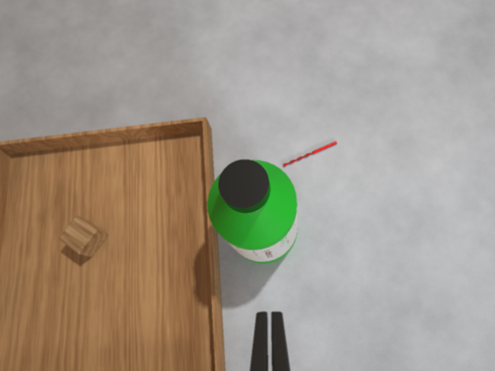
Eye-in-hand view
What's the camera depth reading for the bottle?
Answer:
23.9 cm.
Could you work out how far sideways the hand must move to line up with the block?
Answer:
16.0 cm to the left.
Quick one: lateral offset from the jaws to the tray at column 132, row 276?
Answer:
12.2 cm to the left.
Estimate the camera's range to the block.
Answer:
34.7 cm.
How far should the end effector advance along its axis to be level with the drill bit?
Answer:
26.2 cm.
